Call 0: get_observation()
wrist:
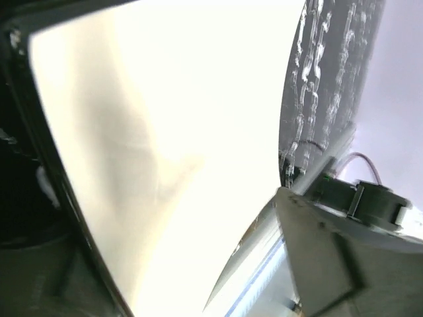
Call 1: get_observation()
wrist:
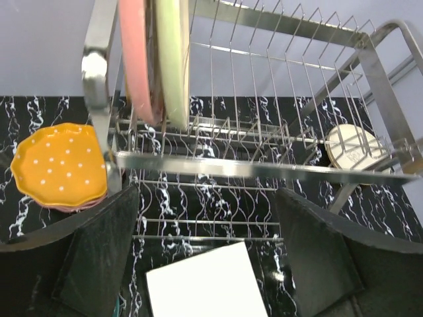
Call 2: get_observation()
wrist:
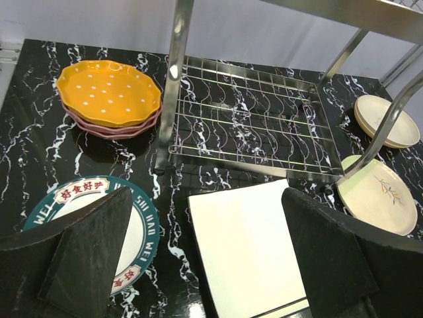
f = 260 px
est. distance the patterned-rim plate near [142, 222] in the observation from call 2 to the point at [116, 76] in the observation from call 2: 33.0 cm
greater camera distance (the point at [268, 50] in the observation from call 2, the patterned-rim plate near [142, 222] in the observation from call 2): The point at [268, 50] in the observation from call 2
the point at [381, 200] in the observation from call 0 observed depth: 46.2 cm
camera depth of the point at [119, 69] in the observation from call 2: 57.3 cm
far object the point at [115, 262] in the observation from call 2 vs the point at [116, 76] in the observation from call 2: The point at [116, 76] in the observation from call 2
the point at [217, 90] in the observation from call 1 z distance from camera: 73.8 cm
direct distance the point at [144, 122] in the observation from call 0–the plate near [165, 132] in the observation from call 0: 1.8 cm
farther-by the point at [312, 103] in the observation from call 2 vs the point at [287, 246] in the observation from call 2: 21.8 cm
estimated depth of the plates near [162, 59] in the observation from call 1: 17.2 cm
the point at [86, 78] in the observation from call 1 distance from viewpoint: 21.3 cm
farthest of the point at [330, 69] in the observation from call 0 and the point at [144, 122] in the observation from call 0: The point at [330, 69] in the observation from call 0
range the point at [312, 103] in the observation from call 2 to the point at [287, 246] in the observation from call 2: 39.7 cm
